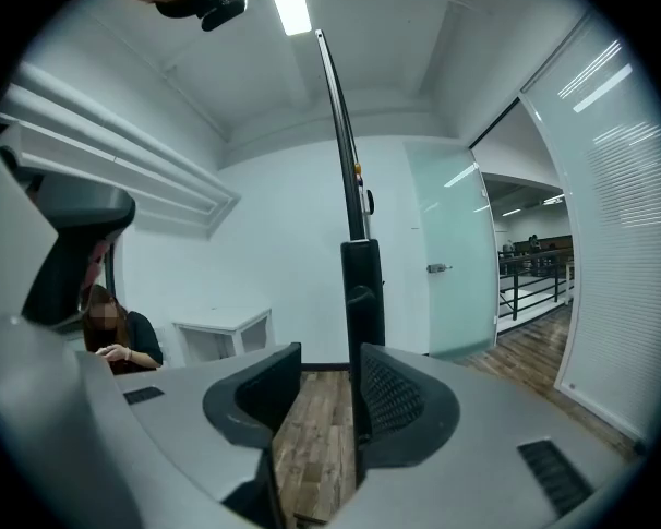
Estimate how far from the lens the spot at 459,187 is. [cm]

Its depth is about 142.5 cm.

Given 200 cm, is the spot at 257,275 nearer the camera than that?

yep

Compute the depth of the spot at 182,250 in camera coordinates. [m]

It's 1.409 m away.

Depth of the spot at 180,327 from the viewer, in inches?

Somewhere near 48.9 in.

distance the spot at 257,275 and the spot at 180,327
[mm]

993 mm

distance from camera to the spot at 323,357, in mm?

Looks like 1652 mm.

